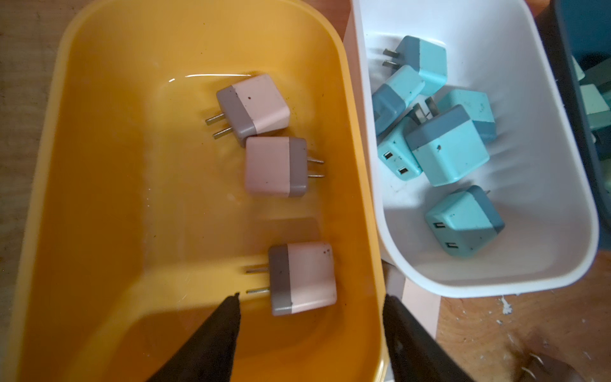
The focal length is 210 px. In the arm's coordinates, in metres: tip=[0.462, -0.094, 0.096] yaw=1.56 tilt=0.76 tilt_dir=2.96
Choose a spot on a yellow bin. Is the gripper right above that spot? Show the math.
Yellow bin: pixel (66, 98)
Going straight down, the gripper lands at: (297, 288)
Gap right in the picture: about -0.127 m
Gap up in the picture: about 0.095 m
Picture right, in the arm's axes = (cos(yaw), sin(yaw)) = (cos(1.56), sin(1.56)) = (0.011, 1.000)
Picture up, in the arm's axes = (-sin(yaw), cos(yaw)) = (-1.000, 0.011)
Move = gap right * picture right + gap up * picture up = -0.127 * (0.011, 1.000) + 0.095 * (-1.000, 0.011) = (-0.096, -0.126) m
New position = tip + move = (0.462, -0.094) + (-0.096, -0.126) = (0.366, -0.220) m
Distance to move = sqrt((-0.096)^2 + (-0.126)^2) = 0.158 m
Lined up (within 0.02 m)? 0.158 >= 0.02, so no
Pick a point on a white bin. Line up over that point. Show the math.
White bin: pixel (529, 98)
Going straight down, the gripper lands at: (297, 288)
Gap right in the picture: about 0.192 m
Gap up in the picture: about 0.135 m
Picture right, in the arm's axes = (cos(yaw), sin(yaw)) = (cos(1.56), sin(1.56)) = (0.011, 1.000)
Picture up, in the arm's axes = (-sin(yaw), cos(yaw)) = (-1.000, 0.011)
Move = gap right * picture right + gap up * picture up = 0.192 * (0.011, 1.000) + 0.135 * (-1.000, 0.011) = (-0.133, 0.193) m
New position = tip + move = (0.462, -0.094) + (-0.133, 0.193) = (0.329, 0.099) m
Distance to move = sqrt((-0.133)^2 + 0.193^2) = 0.234 m
Lined up to begin with (within 0.02 m)? 0.234 >= 0.02, so no
